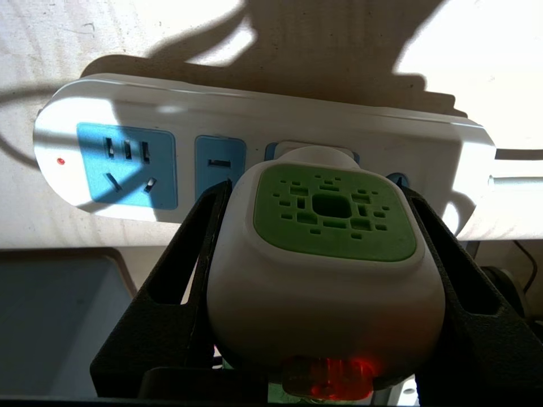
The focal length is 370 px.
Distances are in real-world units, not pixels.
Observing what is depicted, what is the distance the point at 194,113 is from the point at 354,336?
9.1 centimetres

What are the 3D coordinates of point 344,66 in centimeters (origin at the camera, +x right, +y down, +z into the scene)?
(3.2, -5.9, 15.8)

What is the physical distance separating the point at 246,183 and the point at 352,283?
0.038 m

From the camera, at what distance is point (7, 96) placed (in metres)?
0.163

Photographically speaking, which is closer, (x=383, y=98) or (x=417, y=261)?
(x=417, y=261)

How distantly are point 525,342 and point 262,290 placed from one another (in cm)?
5.2

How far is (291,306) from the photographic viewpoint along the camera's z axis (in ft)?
0.232

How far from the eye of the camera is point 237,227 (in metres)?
0.082

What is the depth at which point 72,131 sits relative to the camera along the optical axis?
13.3 centimetres

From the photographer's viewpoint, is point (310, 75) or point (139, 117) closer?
point (139, 117)

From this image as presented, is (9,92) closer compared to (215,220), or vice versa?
(215,220)

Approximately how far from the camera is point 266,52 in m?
0.154

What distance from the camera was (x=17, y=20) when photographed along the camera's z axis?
5.70 inches

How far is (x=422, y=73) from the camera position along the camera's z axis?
0.159 meters

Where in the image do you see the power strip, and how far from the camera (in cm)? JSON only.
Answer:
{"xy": [255, 121], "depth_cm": 13.0}

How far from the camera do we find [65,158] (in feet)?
0.451

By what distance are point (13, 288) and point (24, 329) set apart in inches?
7.93

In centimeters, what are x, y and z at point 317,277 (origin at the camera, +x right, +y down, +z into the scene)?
(0.9, 1.5, 7.2)
